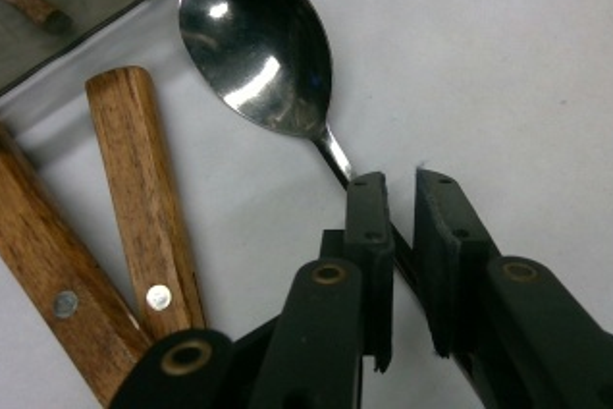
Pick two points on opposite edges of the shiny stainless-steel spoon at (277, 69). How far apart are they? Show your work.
Physical span ≈ 3.0 cm
Opposite edges: (233, 109), (324, 29)
Apparent span = sqrt((324 - 233)^2 + (109 - 29)^2) = 121 px
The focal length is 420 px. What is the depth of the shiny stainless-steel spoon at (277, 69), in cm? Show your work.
Distance from the camera = focal length * physical span / apparent span = 420 * 3.0 / 121 = 10.4 cm
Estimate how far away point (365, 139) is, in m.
0.119
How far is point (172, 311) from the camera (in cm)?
10.2
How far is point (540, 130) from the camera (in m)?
0.121
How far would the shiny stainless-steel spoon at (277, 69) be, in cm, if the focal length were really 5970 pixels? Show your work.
Distance from the camera = focal length * physical span / apparent span = 5970 * 3.0 / 121 = 148.0 cm
